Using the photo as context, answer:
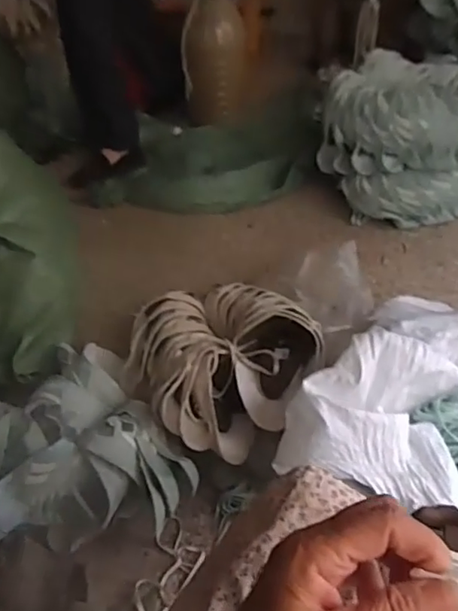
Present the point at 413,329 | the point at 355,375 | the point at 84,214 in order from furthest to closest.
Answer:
the point at 84,214 → the point at 413,329 → the point at 355,375

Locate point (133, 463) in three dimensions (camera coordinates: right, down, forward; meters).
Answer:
(-0.157, 0.260, 0.906)

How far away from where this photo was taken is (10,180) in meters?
1.163

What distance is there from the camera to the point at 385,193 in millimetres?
1534

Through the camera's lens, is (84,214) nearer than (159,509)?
No

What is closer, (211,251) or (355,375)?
(355,375)

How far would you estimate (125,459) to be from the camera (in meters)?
0.910

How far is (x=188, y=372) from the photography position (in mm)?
995

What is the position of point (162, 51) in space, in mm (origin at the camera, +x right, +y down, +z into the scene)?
(-214, -777, 1978)

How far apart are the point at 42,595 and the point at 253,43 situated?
186.4 centimetres

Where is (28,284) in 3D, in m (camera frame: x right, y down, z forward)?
(-0.410, -0.037, 1.184)

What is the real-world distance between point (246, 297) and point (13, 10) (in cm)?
175.8

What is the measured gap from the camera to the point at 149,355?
1.145m

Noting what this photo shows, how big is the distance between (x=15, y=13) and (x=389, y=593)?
2531 millimetres

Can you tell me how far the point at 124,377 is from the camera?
1148 millimetres

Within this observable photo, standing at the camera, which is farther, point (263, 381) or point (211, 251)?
point (211, 251)

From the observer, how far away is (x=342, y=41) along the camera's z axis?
2.331 meters

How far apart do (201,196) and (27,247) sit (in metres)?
0.661

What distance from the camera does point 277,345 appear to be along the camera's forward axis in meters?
1.096

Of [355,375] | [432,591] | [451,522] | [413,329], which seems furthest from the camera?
[413,329]

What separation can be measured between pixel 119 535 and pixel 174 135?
4.609ft

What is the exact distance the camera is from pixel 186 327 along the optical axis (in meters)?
1.151

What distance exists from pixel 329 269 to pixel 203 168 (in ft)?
2.546
